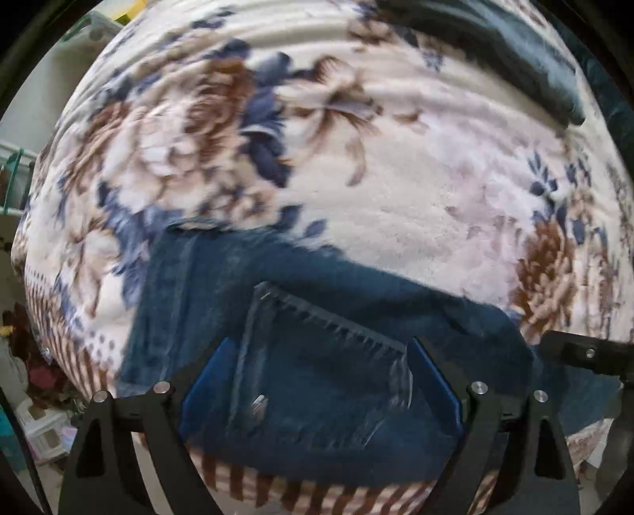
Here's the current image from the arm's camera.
**Question:** Looking at this photo, what's the depth of the surface at [412, 396] (cm)? Leave out the unit.
**Answer:** 17.5

**Question:** what is distance of the floral blanket at pixel [415, 178] to the camera
Give it in cm. Leave out the unit.
**Answer:** 18.9

**Question:** What's the depth of the surface at [432, 138] in this frame (cm)? Leave out the unit.
**Answer:** 18.8

**Question:** What's the depth of the surface at [125, 267] in this frame (cm)? Leave out the unit.
**Answer:** 19.8

